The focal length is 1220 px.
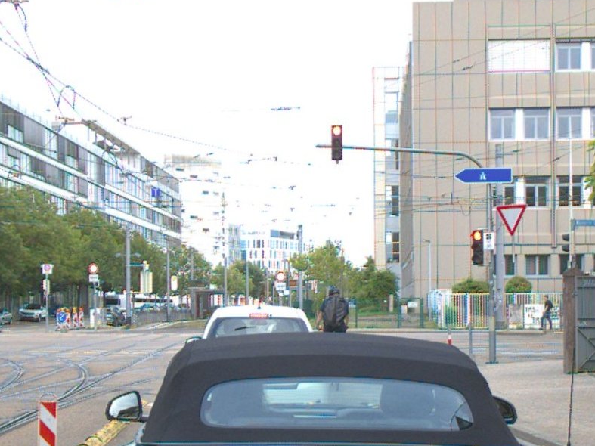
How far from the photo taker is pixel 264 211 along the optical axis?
5964 cm

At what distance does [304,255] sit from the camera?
77.2 m

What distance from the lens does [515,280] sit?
74035 millimetres

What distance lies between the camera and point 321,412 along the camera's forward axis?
20.8 ft

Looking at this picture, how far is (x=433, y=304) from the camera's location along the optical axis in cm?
7961

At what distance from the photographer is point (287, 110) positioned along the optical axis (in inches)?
1091

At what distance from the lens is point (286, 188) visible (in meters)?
42.2
